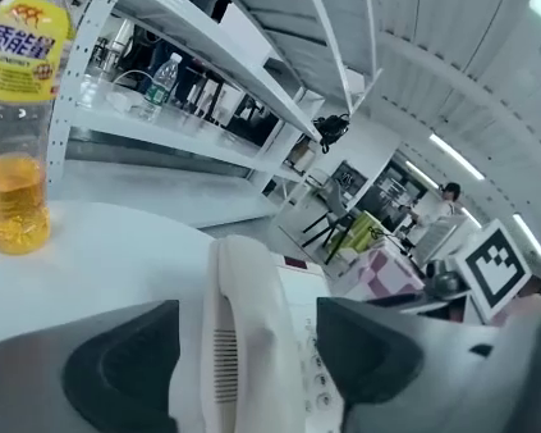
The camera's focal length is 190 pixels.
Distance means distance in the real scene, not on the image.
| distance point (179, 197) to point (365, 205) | 502.2 cm |
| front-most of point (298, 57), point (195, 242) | point (195, 242) |
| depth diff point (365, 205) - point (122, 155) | 407.0 cm |
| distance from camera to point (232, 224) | 167.7 cm |
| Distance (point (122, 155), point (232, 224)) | 103.1 cm |
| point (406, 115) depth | 332.8 cm |
